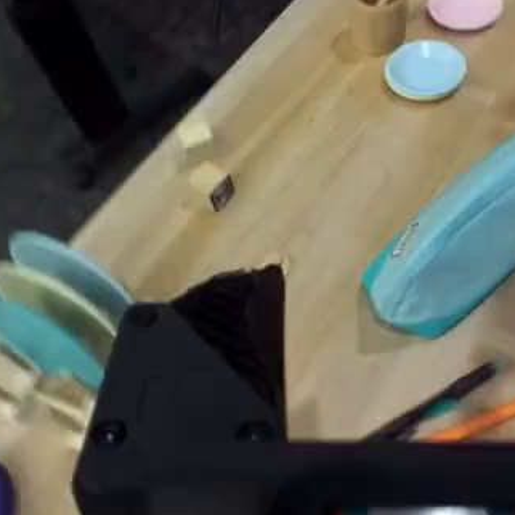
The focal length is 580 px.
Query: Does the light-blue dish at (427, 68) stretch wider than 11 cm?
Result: No.
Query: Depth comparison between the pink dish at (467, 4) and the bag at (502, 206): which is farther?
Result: I'd go with the pink dish.
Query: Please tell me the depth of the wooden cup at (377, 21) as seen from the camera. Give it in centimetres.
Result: Approximately 59.3 cm.
